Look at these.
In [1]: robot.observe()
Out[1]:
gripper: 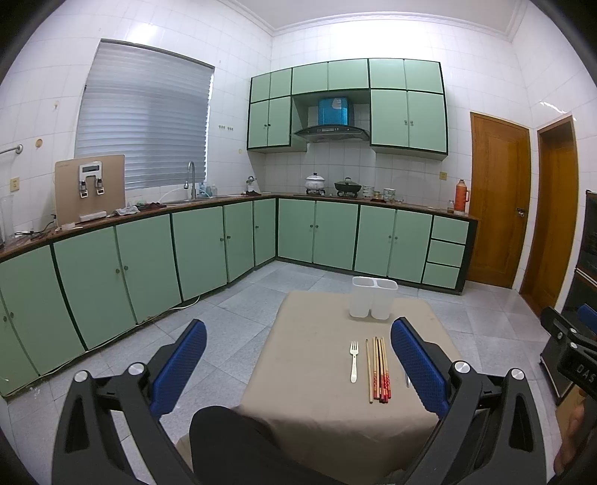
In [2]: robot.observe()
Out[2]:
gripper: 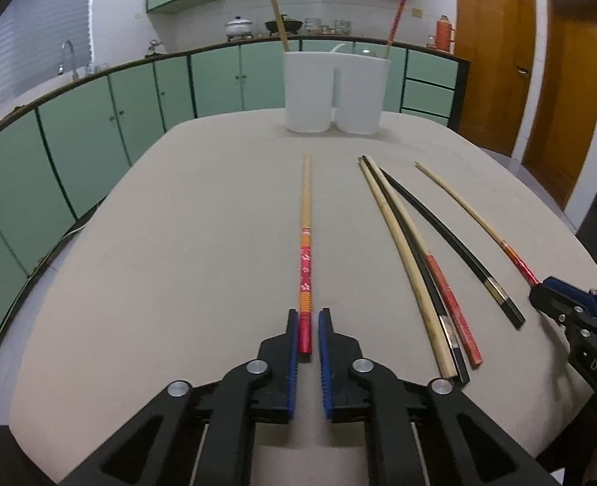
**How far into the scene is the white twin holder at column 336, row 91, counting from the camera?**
roughly 32 cm

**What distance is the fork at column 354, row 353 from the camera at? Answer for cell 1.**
roughly 56 cm

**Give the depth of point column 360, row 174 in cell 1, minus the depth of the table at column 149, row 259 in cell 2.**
238 cm

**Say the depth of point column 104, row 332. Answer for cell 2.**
roughly 12 cm

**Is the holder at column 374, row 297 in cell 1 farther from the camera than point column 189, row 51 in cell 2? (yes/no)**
no

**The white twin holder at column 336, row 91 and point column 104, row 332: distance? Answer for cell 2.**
roughly 38 cm

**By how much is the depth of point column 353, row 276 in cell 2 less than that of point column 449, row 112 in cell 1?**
166 cm

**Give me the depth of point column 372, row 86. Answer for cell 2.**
roughly 30 cm

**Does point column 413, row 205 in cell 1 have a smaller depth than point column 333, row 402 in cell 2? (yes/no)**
no

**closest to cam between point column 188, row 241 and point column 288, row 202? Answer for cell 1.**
point column 188, row 241

